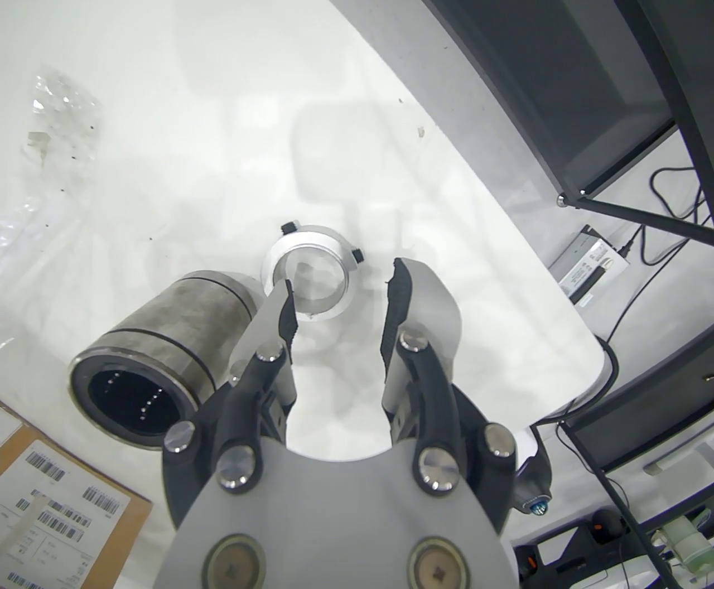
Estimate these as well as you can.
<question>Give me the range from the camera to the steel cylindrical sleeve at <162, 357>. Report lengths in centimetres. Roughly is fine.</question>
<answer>approximately 9 centimetres</answer>
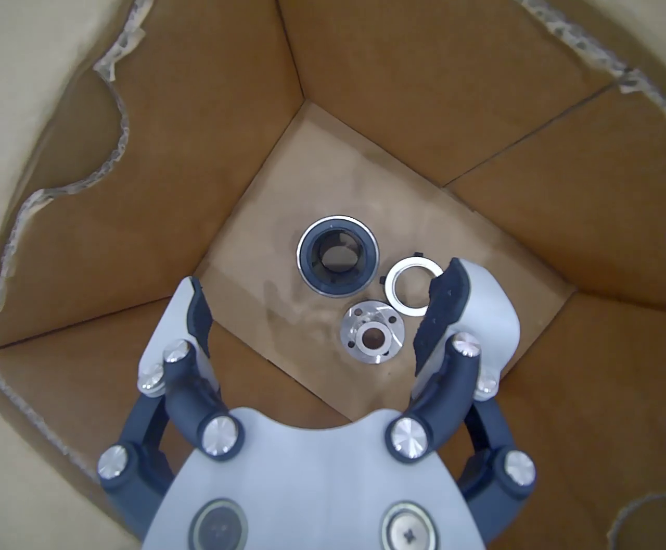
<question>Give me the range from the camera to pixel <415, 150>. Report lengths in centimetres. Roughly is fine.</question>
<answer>approximately 18 centimetres</answer>
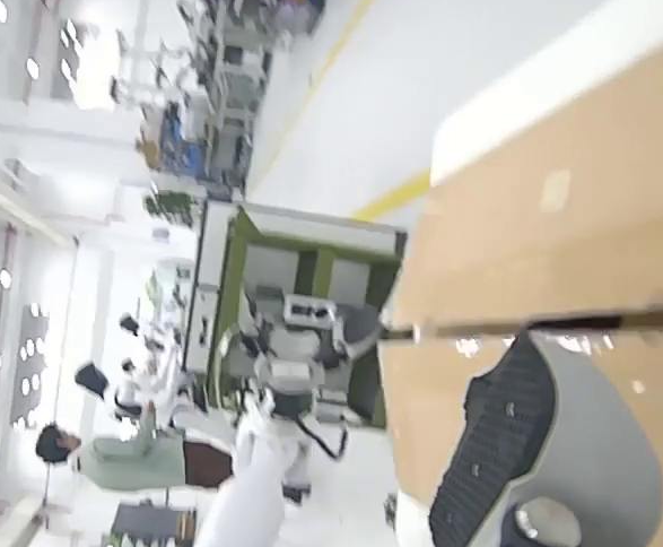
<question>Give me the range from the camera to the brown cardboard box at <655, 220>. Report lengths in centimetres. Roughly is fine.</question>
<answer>approximately 24 centimetres</answer>
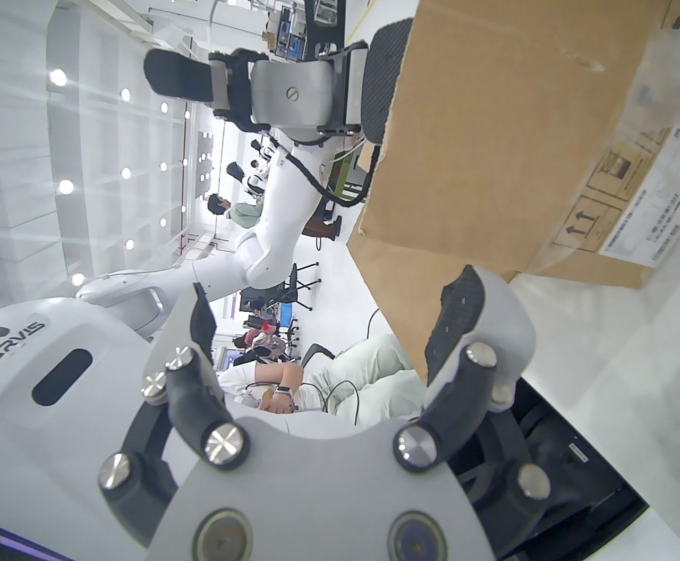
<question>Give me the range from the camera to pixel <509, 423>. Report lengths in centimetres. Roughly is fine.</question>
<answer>approximately 7 centimetres</answer>
